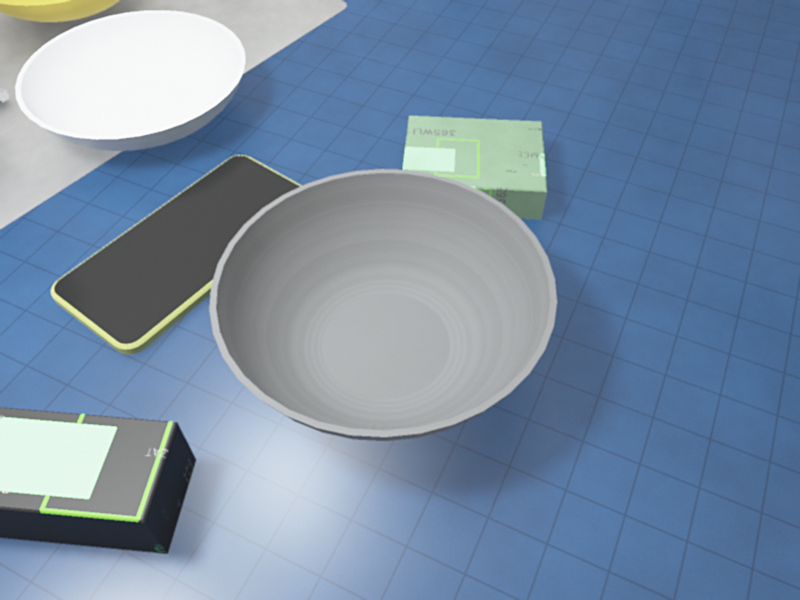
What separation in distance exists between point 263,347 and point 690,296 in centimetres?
24.1

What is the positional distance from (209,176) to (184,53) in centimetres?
14.0

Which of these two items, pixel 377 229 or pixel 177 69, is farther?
pixel 177 69

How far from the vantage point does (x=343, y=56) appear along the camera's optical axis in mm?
558

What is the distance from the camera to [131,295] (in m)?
0.394

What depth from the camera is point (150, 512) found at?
0.944 feet

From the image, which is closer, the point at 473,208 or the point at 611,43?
the point at 473,208

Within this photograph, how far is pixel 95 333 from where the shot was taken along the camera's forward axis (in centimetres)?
38.5

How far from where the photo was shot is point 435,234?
0.398 m

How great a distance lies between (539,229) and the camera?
436 millimetres

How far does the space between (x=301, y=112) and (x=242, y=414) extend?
250mm

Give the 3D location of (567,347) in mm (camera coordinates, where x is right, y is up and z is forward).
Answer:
(91, -26, 380)

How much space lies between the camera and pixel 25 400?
14.22 inches

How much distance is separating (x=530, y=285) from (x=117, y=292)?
0.228 metres

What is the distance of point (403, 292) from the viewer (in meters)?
0.399

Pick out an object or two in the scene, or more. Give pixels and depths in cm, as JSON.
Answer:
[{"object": "phone", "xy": [167, 256], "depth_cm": 41.3}, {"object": "box", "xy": [483, 158], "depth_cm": 44.1}]

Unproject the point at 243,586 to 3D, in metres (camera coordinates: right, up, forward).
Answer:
(-0.067, -0.123, 0.302)

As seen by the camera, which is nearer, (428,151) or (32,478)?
(32,478)
